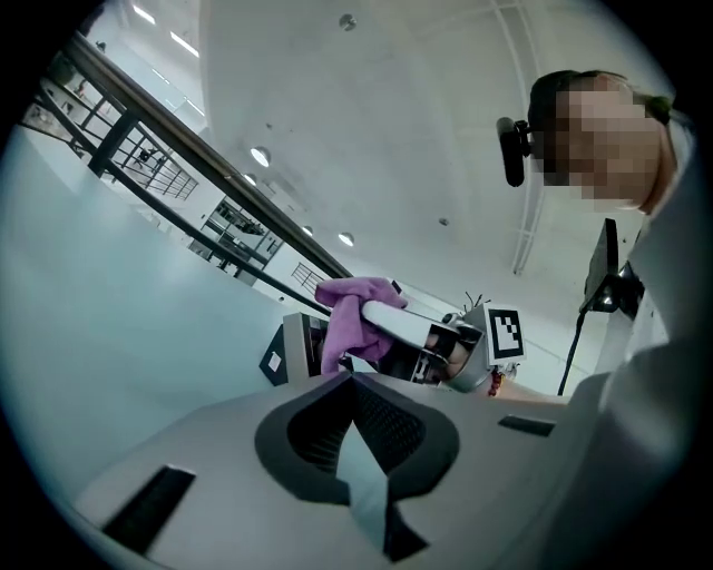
From where this photo was taken, how far away is the point at (475, 213)?
Close to 8.3 feet.

distance from camera to the point at (498, 308)?
About 0.5 feet.

how far away is the point at (367, 157) from the camera in this shot
9.2 feet from the camera.

Tell which is farther away: the point at (442, 205) or the point at (279, 215).
The farther one is the point at (442, 205).

From the camera, how far is the point at (310, 277)?
Approximately 21.5 feet.

What's the as-the-crow-flies distance from the point at (367, 157) to the point at (279, 215)?
It's about 10.5 feet.

